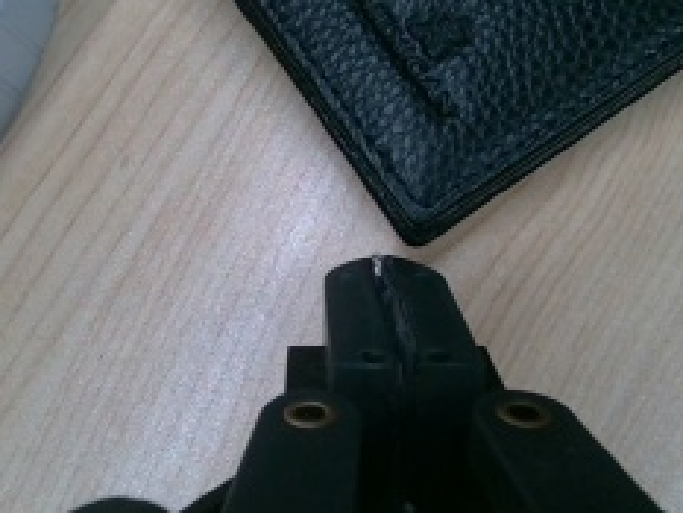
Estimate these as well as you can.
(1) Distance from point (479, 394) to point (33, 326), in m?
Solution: 0.085
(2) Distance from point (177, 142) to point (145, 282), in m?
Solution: 0.028
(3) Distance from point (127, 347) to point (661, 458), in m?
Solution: 0.097
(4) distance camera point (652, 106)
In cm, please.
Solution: 12.1
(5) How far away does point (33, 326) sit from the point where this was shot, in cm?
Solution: 11.8
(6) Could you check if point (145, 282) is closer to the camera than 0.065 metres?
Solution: No.
